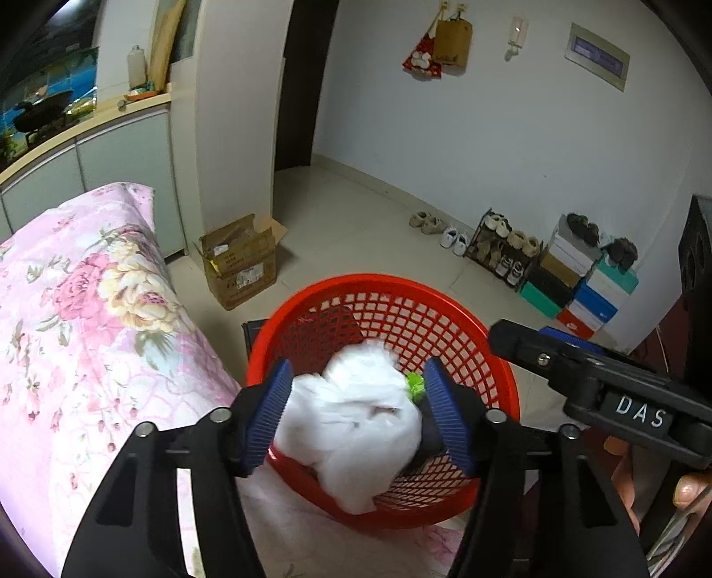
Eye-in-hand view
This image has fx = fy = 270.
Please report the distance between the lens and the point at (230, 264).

87.5 cm

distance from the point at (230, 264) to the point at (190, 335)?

78.7 cm

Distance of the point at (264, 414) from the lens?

8.0 cm

